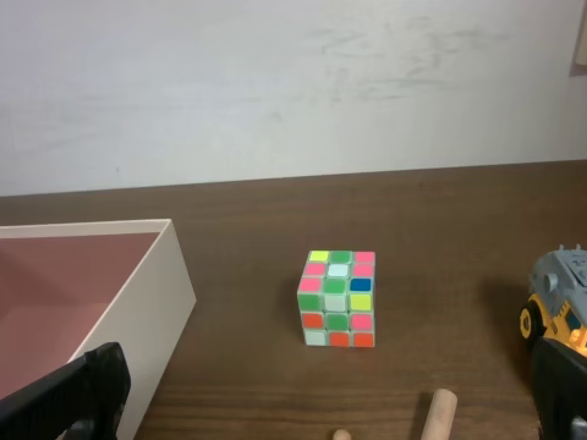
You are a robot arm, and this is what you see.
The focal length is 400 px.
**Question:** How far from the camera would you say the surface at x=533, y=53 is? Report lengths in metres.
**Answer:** Its depth is about 0.518m.

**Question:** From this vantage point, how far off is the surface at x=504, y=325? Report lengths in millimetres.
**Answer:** The depth is 319mm.

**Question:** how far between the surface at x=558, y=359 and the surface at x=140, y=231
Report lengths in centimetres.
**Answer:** 33.3cm or so.

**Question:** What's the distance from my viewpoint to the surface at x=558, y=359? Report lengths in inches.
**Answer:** Around 3.0in.

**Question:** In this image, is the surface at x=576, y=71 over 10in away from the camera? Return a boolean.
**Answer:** true

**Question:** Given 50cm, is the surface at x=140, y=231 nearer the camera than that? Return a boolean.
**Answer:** true

